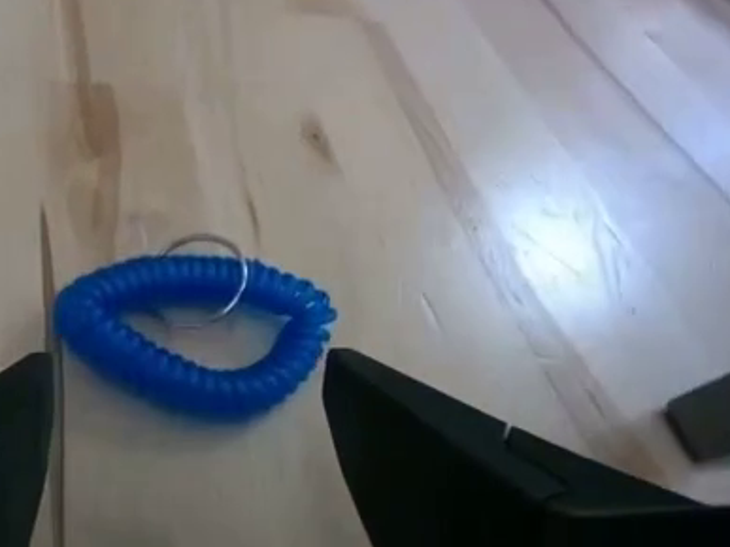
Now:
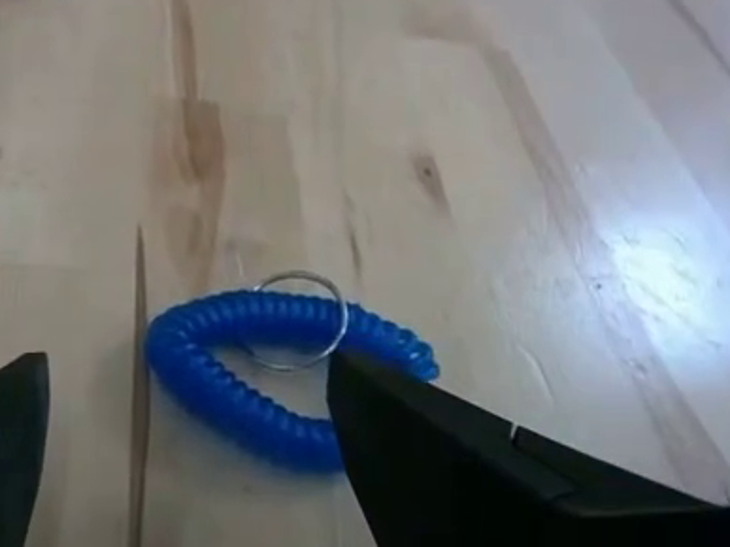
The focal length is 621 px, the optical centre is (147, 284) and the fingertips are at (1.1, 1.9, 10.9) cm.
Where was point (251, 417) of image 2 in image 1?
[163, 376]
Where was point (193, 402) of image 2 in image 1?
[105, 366]
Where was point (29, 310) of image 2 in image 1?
out of view
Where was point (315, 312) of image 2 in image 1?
[219, 272]
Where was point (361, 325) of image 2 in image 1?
[260, 280]
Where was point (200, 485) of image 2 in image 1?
[116, 442]
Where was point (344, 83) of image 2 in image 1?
[232, 60]
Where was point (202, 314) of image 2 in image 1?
[109, 282]
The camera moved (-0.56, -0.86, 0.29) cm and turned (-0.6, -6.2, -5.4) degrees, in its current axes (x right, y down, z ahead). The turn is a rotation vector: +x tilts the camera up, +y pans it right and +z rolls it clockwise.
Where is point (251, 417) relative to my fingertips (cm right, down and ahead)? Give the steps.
Same point in image 1: (163, 376)
Lens distortion: small
Corrected for the turn = (163, 376) rotated by (0.6, 6.2, 5.4) degrees = (222, 374)
Disparity in y = 374 - 417 = -43 px
Pixels from centre = 374 - 284 = 90 px
Depth = (focal length * move down - pixels from centre * move ahead) / disparity = (621 * (-0.86) - 90 * 0.29) / (-43) = (-534.06 - 26.1) / (-43) = -560.16 / (-43) = 13.0 cm
Right of the camera = (x - centre x) * depth / focal length = (251 - 147) * 13.0 / 621 = 2.2 cm
Down from the camera = (y - centre y) * depth / focal length = (417 - 284) * 13.0 / 621 = 2.8 cm
Offset = (right, down, depth) - fingertips = (2.2, 2.8, 13.0) - (1.1, 1.9, 10.9) = (1.1, 0.9, 2.1) cm
Between the fingers? no
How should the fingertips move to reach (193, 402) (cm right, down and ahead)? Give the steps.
Same point in image 1: (105, 366)
Lens distortion: small
Corrected for the turn = (105, 366) rotated by (0.6, 6.2, 5.4) degrees = (165, 358)
Disparity in y = 358 - 402 = -44 px
Pixels from centre = 358 - 284 = 74 px
Depth = (focal length * move down - pixels from centre * move ahead) / disparity = (621 * (-0.86) - 74 * 0.29) / (-44) = (-534.06 - 21.46) / (-44) = -555.52 / (-44) = 12.6 cm
Right of the camera = (x - centre x) * depth / focal length = (193 - 147) * 12.6 / 621 = 0.9 cm
Down from the camera = (y - centre y) * depth / focal length = (402 - 284) * 12.6 / 621 = 2.4 cm
Offset = (right, down, depth) - fingertips = (0.9, 2.4, 12.6) - (1.1, 1.9, 10.9) = (-0.2, 0.5, 1.7) cm
Between the fingers? maybe
